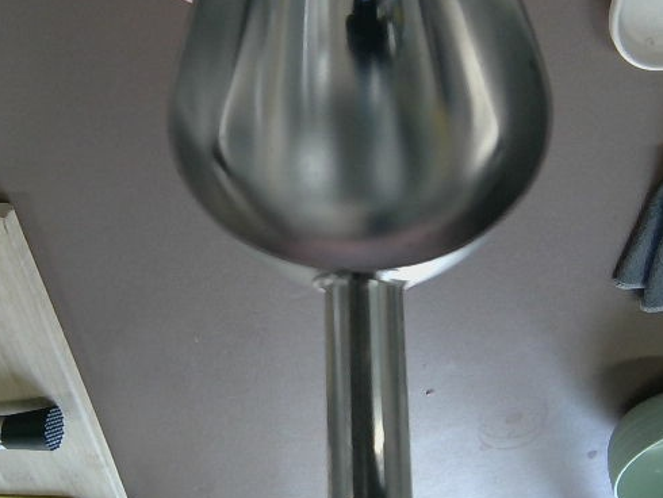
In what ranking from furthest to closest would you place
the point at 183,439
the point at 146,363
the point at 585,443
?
1. the point at 585,443
2. the point at 183,439
3. the point at 146,363

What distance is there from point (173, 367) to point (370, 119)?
0.403 meters

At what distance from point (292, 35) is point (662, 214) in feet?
1.233

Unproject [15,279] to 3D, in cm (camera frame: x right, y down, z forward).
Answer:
(-20.2, 1.9, 39.3)

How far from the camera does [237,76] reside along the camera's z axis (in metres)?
0.115

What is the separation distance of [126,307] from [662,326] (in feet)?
1.318

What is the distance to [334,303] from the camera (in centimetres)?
10.9

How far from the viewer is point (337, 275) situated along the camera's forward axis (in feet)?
0.361

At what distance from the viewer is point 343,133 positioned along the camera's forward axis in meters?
0.108

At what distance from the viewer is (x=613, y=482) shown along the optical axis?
0.519 m

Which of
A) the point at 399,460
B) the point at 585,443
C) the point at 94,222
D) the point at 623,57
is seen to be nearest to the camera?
the point at 399,460

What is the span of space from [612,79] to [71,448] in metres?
0.470

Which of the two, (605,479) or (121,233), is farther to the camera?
(605,479)

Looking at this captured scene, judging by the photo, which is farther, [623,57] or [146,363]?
[146,363]

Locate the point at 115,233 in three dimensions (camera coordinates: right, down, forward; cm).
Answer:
(-13.8, -1.0, 39.7)

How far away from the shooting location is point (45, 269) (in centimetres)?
41.0

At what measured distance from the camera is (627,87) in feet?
1.199

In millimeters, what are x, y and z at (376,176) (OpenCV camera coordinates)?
(8, -12, 108)

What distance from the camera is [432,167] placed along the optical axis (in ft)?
0.361

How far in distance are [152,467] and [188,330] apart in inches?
6.69

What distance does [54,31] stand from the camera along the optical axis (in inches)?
12.59

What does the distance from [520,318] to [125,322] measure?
0.948ft

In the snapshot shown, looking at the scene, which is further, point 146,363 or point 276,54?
point 146,363
